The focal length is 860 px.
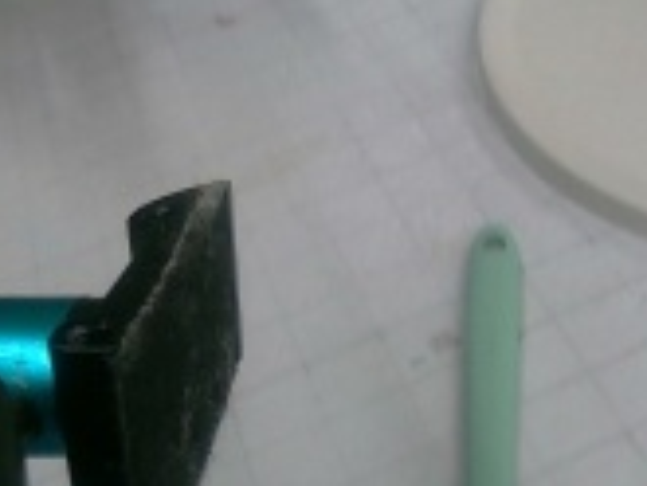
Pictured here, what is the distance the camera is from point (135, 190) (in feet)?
1.024

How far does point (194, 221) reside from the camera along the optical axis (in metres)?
0.094

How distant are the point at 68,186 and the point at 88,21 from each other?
0.104m

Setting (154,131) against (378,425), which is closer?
(378,425)

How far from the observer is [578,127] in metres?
0.271

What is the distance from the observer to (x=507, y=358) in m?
0.233

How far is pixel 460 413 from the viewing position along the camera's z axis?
0.231m

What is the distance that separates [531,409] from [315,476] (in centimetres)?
6.0

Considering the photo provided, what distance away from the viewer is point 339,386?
245mm

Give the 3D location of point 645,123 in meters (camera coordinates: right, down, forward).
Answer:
(0.103, -0.038, 0.266)

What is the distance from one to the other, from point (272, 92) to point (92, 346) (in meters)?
0.267

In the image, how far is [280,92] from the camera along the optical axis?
32.9 centimetres

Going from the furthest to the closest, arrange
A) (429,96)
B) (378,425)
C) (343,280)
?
1. (429,96)
2. (343,280)
3. (378,425)

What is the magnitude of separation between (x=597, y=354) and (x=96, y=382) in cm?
18.8

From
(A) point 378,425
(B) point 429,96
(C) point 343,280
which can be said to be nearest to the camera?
(A) point 378,425

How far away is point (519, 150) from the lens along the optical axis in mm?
282

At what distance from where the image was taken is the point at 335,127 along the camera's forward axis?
310mm

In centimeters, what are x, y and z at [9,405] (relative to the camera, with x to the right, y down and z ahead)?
(-2.4, 1.3, 6.9)

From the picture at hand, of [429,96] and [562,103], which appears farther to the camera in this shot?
[429,96]

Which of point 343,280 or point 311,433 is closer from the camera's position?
point 311,433

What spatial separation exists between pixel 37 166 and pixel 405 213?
14.7 cm

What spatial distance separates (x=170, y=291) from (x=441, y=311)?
17.6 cm

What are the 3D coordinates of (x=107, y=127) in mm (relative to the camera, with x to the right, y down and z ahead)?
(-83, -45, 338)
